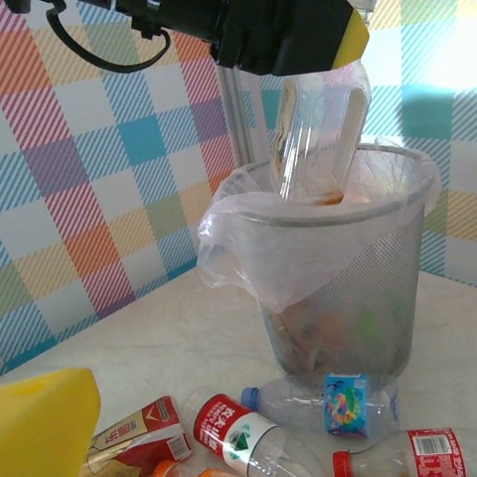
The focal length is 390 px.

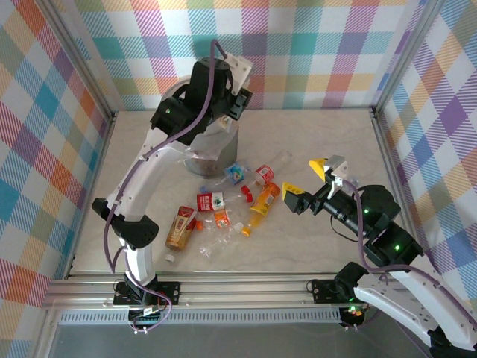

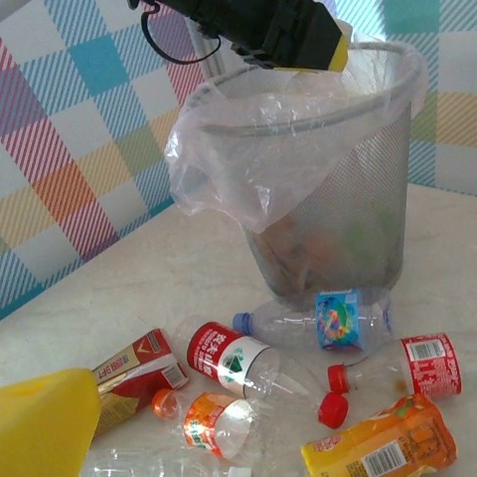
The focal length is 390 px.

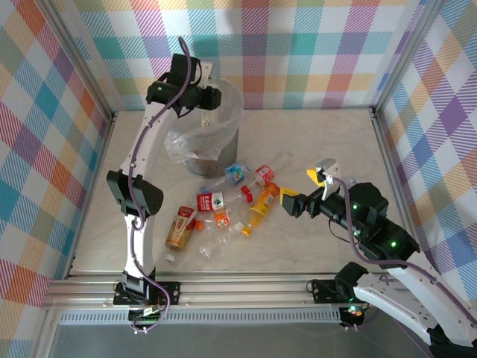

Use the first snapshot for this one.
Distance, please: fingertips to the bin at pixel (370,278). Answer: about 326 mm
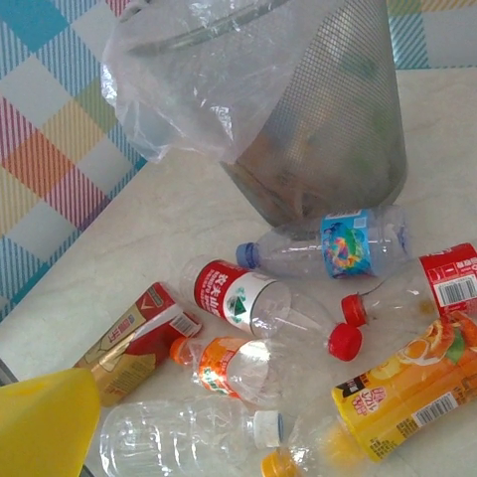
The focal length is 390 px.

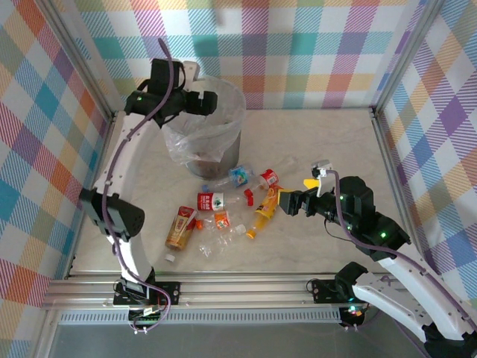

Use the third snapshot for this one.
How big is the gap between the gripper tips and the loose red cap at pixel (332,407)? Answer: about 314 mm
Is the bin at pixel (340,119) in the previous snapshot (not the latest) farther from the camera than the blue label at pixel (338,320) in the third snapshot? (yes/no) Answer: no
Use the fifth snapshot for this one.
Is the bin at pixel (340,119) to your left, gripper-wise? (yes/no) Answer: no
